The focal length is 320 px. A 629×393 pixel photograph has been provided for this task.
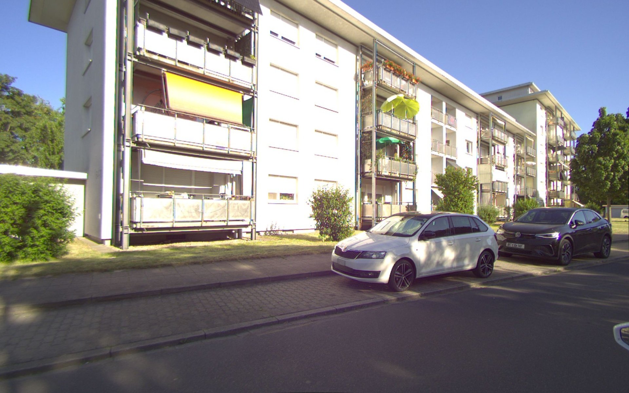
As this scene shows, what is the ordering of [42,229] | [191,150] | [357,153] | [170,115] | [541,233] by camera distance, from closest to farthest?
1. [42,229]
2. [541,233]
3. [170,115]
4. [191,150]
5. [357,153]

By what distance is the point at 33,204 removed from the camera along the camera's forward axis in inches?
292

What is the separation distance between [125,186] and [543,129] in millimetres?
59807

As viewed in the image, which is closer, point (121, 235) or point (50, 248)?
point (50, 248)

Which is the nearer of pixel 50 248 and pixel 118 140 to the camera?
pixel 50 248

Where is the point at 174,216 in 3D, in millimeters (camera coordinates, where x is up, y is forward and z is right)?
(-610, 11290, -4989)

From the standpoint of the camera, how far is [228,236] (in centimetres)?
1493

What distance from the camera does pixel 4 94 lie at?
109 ft

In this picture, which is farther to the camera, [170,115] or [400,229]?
[170,115]

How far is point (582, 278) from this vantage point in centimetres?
718

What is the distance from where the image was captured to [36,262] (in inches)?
275

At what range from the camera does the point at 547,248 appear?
8.98 meters

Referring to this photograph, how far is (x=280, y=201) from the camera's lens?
55.3 ft

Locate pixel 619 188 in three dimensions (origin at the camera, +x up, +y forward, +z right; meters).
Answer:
(0.77, 25.56, 23.95)

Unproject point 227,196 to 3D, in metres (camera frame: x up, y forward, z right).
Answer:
(0.11, 14.64, -4.05)

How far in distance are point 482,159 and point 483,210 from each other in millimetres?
9133

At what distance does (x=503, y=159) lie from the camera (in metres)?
37.5

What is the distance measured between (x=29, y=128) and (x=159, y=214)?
3110 cm

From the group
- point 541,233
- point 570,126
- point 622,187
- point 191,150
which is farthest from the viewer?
point 570,126

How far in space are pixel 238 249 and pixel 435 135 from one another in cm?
2620

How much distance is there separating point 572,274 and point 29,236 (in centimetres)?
1286

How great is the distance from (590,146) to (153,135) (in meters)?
31.0

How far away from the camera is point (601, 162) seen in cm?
2494
